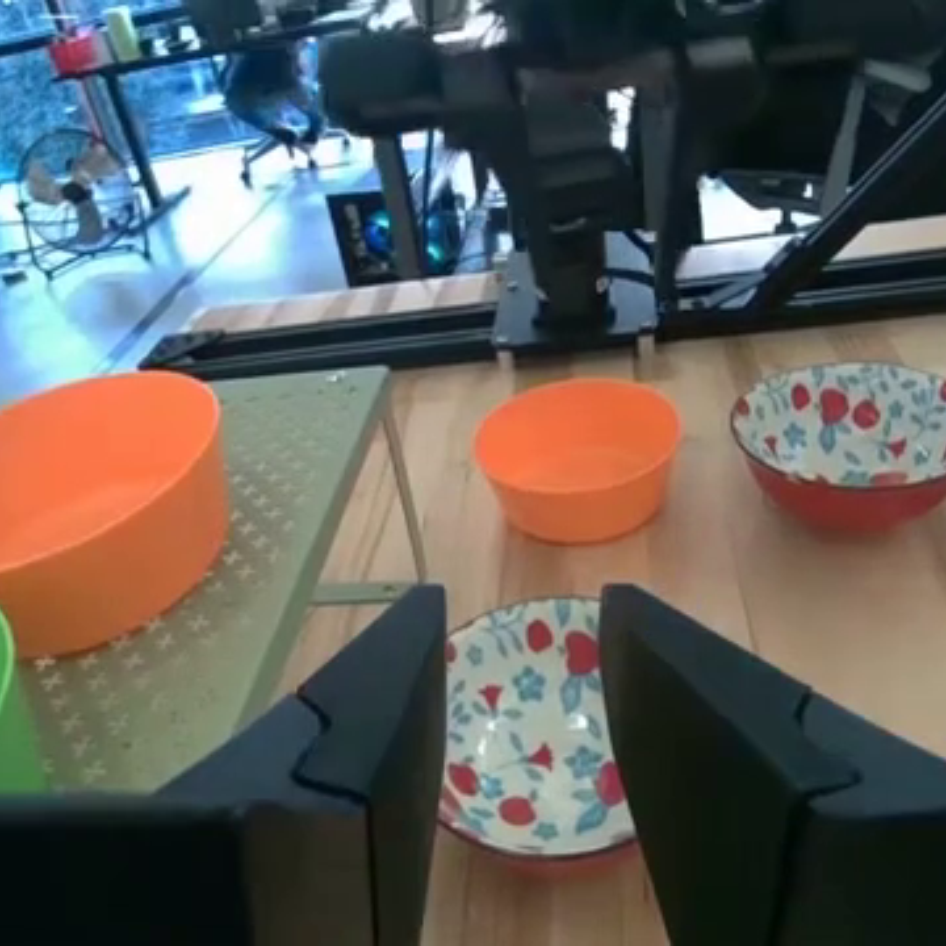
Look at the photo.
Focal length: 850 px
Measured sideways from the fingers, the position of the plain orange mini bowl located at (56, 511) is 162 mm left.
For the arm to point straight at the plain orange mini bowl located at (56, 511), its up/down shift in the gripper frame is 67 mm down.
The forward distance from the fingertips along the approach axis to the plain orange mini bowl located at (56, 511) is 206 mm.
